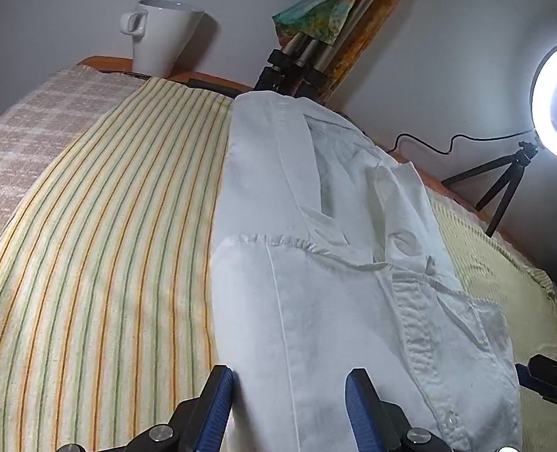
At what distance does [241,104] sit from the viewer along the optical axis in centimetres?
31.4

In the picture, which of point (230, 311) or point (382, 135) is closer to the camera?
point (230, 311)

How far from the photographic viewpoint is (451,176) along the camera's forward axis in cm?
55.8

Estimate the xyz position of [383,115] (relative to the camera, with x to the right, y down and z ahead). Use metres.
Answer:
(0.166, -0.186, 0.481)

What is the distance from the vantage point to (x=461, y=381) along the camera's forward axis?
0.587 feet

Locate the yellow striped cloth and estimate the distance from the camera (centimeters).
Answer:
[85, 268], 15.2 centimeters

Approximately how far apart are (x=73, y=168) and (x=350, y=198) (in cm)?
24.0

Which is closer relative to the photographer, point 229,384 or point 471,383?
point 229,384

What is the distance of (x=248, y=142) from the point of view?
272 millimetres

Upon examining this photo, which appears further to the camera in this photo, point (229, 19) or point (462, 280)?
point (229, 19)

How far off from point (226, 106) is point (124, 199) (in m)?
0.19

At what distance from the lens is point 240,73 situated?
0.43 metres

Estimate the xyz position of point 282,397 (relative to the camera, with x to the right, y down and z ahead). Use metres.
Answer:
(0.001, 0.068, 0.113)

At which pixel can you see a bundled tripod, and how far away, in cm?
(315, 56), 36.6 cm

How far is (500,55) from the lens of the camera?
371 millimetres

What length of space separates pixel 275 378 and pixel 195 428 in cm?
5.3

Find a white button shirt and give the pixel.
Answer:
(333, 294)

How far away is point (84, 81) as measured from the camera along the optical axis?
0.29 meters

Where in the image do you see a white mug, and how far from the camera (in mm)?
(165, 38), 314 mm

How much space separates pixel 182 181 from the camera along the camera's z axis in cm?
23.0

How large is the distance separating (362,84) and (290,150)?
0.881 ft
